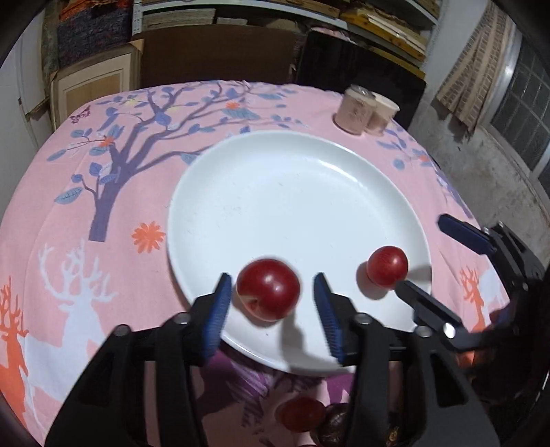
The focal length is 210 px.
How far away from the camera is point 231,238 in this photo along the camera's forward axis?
177mm

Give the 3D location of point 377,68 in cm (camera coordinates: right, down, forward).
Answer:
(65.7, -98.1, 91.1)

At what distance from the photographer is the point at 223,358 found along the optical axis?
0.126m

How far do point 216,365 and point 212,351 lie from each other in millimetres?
69

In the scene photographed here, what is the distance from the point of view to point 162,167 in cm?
21.5

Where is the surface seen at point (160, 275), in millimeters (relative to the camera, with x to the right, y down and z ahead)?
(-91, 40, 152)

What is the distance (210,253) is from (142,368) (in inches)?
4.25

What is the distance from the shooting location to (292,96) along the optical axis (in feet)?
1.341

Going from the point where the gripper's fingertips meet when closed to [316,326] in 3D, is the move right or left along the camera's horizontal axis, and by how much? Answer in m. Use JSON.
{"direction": "right", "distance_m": 0.035}

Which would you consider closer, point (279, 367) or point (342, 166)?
point (279, 367)

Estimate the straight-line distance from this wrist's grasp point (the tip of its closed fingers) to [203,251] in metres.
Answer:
0.060

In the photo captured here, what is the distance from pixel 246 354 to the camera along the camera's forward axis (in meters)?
0.104

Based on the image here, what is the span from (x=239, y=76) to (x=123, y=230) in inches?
44.54

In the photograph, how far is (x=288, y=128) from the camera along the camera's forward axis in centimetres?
32.0

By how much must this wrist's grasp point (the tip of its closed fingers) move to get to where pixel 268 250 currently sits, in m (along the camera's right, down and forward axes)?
(-0.002, -0.014, 0.049)

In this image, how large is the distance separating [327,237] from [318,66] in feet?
3.742

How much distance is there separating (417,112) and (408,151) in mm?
1403

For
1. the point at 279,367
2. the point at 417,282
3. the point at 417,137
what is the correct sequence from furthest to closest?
the point at 417,137, the point at 417,282, the point at 279,367

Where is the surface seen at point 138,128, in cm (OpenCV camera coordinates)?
(-20.5, -15.0, 25.3)

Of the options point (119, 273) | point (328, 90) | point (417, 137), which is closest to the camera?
point (119, 273)

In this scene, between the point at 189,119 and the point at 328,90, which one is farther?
the point at 328,90

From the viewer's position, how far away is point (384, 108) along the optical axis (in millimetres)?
333

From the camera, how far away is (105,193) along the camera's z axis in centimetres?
18.2

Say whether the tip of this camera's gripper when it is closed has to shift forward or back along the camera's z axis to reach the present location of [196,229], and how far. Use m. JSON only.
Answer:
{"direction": "forward", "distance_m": 0.032}

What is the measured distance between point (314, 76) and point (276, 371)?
1263 mm

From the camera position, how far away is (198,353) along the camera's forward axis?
6.4cm

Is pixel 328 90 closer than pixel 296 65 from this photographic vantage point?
No
